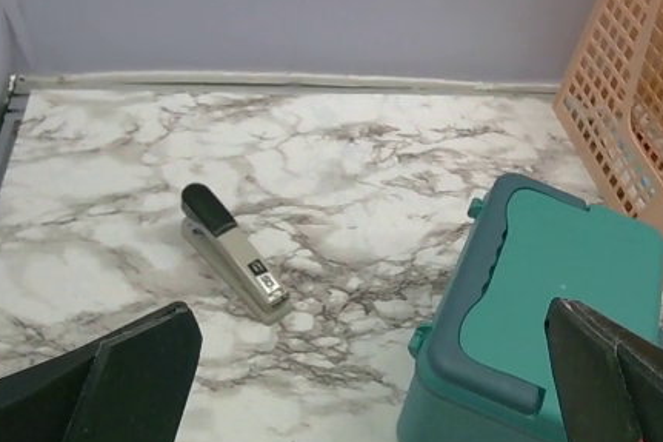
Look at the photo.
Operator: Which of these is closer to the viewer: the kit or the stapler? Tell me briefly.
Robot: The kit is closer.
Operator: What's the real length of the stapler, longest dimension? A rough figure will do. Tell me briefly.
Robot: Roughly 15cm.
